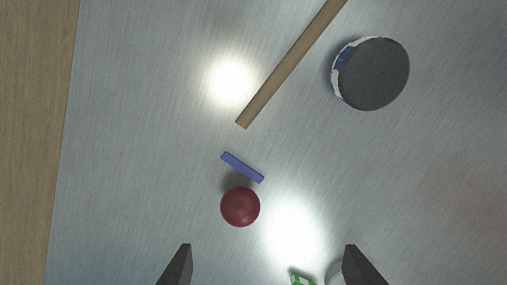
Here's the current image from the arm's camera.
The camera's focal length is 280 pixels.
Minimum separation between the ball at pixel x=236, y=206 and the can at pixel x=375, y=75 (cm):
16.7 centimeters
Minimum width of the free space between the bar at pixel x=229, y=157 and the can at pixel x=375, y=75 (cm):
14.8 centimeters
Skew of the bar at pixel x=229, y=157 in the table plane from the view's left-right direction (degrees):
39 deg
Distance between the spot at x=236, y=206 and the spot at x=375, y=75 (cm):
23.2 centimeters
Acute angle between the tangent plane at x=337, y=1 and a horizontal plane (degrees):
0 deg
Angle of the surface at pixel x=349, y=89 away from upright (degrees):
89 deg
